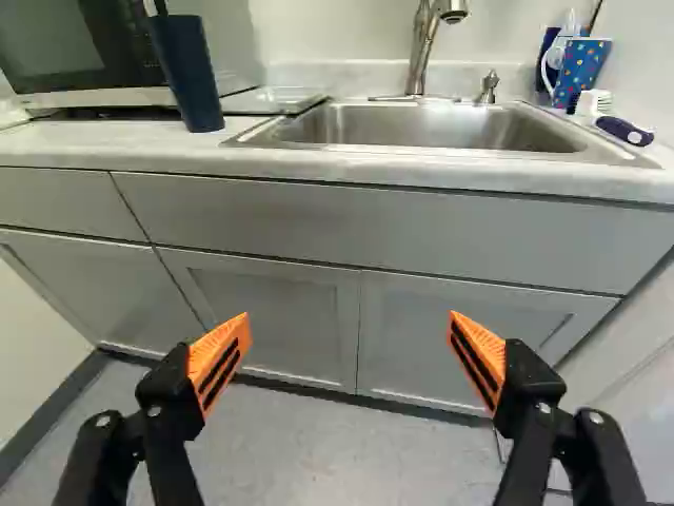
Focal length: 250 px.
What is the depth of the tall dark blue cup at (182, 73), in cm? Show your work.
Actual span ≈ 8.3 cm
Edge pixels: (165, 78), (212, 67)
Span in the image = √((212 - 165)² + (78 - 67)²) = 48 px
Distance from the camera = focal length × actual span / span in the image = 250 × 8.3 / 48 = 43.2 cm
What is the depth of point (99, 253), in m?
0.629
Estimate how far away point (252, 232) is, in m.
0.503
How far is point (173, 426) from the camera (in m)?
0.100
